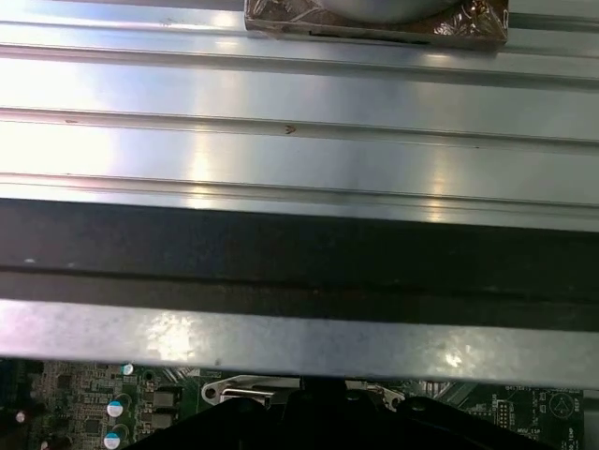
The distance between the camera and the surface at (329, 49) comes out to 0.227 m.
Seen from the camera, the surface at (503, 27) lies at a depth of 0.221 m.
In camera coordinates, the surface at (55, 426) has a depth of 0.184 m.
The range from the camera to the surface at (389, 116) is 0.225 m.
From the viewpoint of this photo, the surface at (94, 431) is 0.183 m away.
